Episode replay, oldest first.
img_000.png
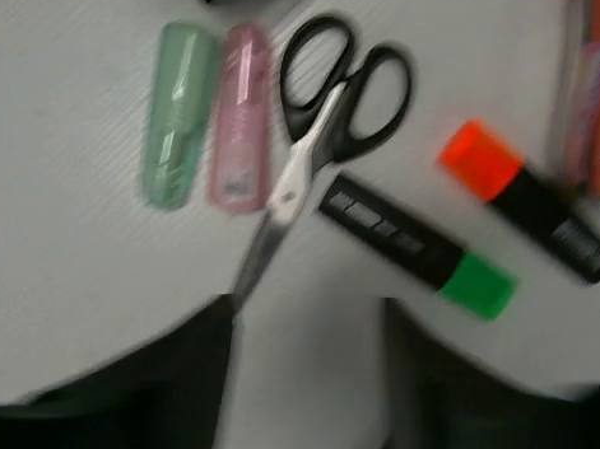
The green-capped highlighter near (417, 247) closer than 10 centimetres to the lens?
nope
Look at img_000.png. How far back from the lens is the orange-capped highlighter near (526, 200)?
That's 23.7 centimetres.
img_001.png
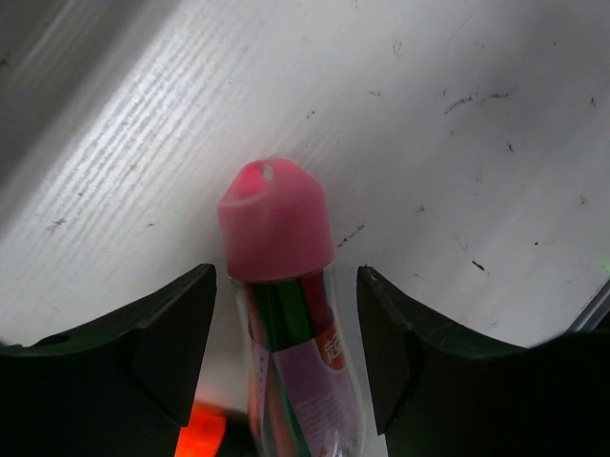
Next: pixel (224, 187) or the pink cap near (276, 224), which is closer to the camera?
That would be the pink cap near (276, 224).
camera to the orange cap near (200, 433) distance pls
17.1 centimetres or so.
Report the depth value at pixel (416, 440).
Close to 7.6 centimetres.
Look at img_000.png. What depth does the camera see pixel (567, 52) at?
It's about 24.2 centimetres away.
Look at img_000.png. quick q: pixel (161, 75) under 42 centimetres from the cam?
yep
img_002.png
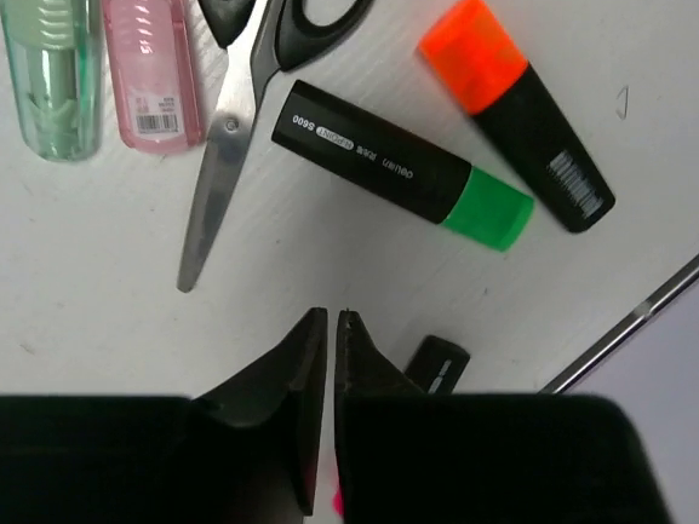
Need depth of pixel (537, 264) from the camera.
Around 21.7 centimetres.
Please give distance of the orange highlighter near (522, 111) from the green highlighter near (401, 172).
Roughly 5.0 centimetres.
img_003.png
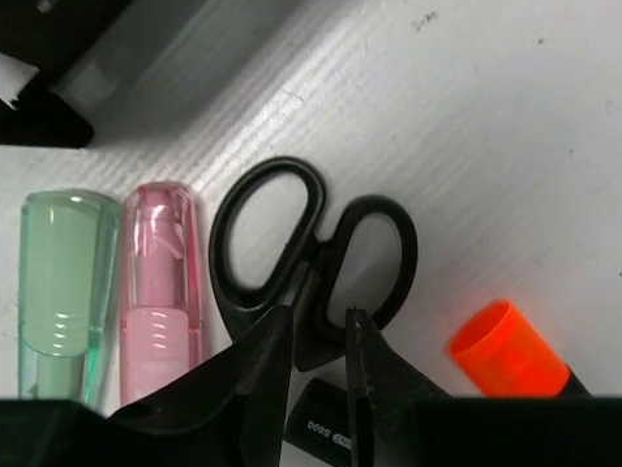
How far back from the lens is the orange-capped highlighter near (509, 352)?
The orange-capped highlighter near (509, 352) sits about 15.7 centimetres away.
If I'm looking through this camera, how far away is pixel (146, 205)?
It's roughly 15.5 centimetres from the lens.
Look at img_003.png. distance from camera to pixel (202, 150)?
16.1 centimetres.
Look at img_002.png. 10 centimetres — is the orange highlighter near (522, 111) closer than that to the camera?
nope
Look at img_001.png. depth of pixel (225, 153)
That's 15.8 centimetres.
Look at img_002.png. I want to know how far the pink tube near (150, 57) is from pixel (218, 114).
Roughly 2.8 centimetres.
